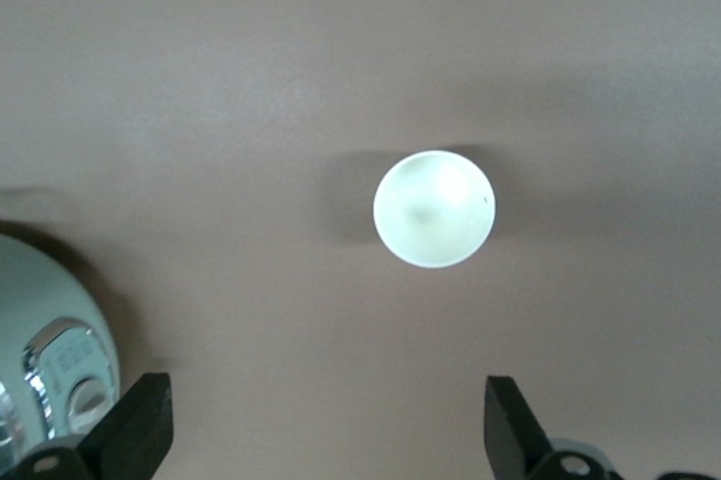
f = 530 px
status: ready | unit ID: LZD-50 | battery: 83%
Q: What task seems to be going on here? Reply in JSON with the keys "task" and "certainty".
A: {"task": "possibly moving the gripper towards a round white object to pick it up", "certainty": "low"}
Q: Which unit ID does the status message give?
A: The unit ID is LZD-50.
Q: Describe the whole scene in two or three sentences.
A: A round, glossy white object sits on a plain greyish surface, with soft shadows around it. At the left edge is part of a pale, rounded appliance with a control panel and a dial. Two dark gripper fingers reach in from the bottom of the view.
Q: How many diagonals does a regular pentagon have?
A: A regular pentagon has five diagonals.
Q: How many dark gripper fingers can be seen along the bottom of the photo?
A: There are two dark gripper fingers.
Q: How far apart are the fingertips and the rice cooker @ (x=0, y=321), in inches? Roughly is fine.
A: From the end effector fingertips to the rice cooker @ (x=0, y=321) it is 12 inches.
